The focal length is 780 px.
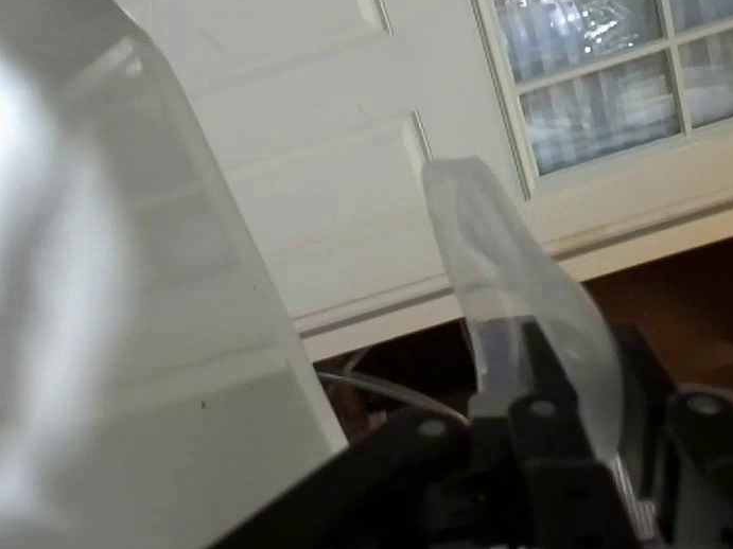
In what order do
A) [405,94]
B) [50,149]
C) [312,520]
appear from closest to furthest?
1. [312,520]
2. [50,149]
3. [405,94]

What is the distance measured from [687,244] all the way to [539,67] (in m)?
0.49

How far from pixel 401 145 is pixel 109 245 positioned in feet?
4.25

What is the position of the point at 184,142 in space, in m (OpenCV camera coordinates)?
(-0.061, -0.045, 0.269)

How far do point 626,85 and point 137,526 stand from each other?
1.43 metres

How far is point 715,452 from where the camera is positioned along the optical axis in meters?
0.10

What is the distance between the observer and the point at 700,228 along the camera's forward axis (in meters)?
1.53

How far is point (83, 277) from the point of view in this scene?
0.18 metres

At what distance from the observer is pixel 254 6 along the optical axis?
4.415ft

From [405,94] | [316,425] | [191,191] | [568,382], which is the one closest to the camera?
[568,382]

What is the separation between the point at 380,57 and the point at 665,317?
319.3 centimetres

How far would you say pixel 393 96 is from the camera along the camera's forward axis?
4.659 ft

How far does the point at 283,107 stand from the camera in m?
1.43

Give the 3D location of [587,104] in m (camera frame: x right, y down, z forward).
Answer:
(0.421, -0.326, 1.445)

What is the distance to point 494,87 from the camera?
4.629 ft

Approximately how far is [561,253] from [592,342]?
1469 mm

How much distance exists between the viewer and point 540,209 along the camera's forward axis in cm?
152.9

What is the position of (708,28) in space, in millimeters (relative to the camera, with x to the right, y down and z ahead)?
(636, -461, 1387)

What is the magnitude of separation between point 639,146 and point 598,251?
8.92 inches

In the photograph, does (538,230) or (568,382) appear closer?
(568,382)

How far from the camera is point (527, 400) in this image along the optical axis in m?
0.12

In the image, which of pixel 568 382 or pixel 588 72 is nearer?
pixel 568 382

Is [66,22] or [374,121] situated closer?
[66,22]
